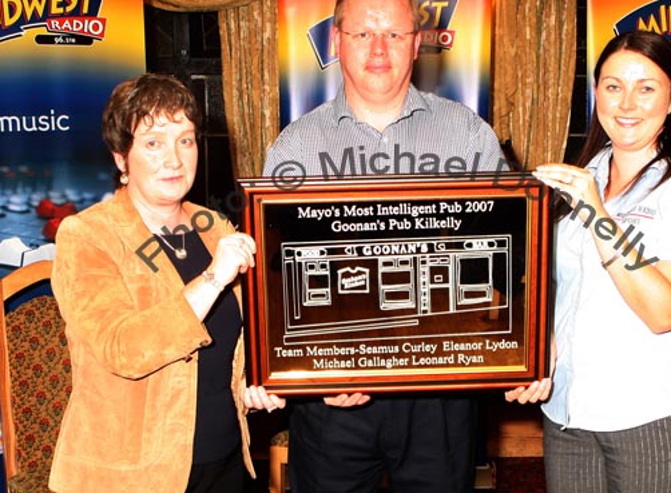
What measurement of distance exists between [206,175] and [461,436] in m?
2.84

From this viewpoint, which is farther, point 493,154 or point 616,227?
point 493,154

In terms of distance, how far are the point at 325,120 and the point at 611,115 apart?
825mm

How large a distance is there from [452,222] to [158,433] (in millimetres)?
915

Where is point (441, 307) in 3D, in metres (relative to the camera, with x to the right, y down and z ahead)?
(0.28, 0.16, 2.23)

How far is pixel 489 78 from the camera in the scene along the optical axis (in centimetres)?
430

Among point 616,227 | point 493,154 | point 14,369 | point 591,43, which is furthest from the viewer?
point 591,43

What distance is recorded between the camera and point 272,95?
460 cm

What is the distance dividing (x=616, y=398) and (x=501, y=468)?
2.63m

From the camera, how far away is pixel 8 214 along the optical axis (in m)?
3.65

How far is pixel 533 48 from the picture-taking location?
4622 millimetres

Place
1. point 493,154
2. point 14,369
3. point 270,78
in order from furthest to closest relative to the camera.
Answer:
point 270,78, point 14,369, point 493,154

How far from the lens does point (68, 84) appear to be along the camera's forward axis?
368 centimetres

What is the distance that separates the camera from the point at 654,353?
2119 mm

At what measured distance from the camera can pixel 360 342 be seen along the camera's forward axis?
2224 millimetres

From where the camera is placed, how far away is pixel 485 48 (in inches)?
164

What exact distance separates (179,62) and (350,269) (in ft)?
9.51

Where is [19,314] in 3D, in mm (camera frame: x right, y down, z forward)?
(-1168, 252, 3128)

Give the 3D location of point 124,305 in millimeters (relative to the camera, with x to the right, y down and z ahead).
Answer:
(-504, 141, 2024)

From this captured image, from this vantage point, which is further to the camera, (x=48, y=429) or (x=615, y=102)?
(x=48, y=429)

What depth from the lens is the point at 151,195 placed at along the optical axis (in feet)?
6.98

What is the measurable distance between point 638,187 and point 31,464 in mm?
2343

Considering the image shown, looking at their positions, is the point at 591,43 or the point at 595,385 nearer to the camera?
the point at 595,385
